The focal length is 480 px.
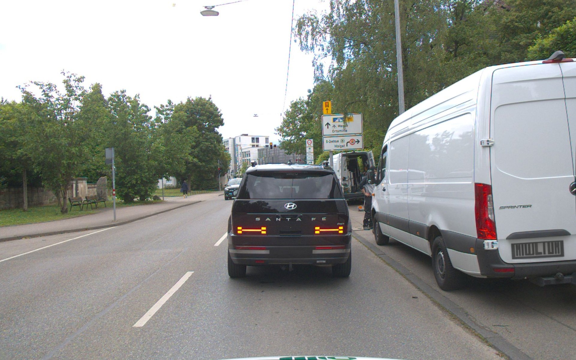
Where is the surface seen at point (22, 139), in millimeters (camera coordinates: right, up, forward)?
(-13954, 1874, 25045)

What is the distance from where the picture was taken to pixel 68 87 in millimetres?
22909

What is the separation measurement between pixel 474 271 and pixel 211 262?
480cm

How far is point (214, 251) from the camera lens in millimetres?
10209

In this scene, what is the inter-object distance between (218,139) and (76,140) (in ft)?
127

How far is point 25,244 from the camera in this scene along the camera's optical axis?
1393 cm

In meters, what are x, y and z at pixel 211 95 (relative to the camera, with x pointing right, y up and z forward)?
(-10.59, 10.03, 62.70)

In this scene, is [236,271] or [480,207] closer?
[480,207]

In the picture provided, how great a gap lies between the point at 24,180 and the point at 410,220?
28.2 m

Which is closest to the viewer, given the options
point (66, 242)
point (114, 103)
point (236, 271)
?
point (236, 271)

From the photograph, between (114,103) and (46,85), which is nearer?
(46,85)

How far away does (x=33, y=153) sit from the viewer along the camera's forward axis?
22.7 metres

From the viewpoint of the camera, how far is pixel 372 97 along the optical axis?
809 inches

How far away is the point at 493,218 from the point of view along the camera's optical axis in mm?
5076

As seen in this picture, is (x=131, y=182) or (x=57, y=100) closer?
(x=57, y=100)

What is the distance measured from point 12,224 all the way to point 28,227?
140 centimetres

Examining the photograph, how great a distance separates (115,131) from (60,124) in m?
9.15

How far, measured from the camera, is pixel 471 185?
17.8 ft

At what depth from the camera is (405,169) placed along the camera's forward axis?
8.24m

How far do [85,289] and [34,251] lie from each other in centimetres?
661

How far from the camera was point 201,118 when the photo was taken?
59.4 metres

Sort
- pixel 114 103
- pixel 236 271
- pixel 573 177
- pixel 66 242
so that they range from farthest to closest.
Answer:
pixel 114 103, pixel 66 242, pixel 236 271, pixel 573 177

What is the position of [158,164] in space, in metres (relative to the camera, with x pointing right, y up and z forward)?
(-10.77, 0.93, 38.78)
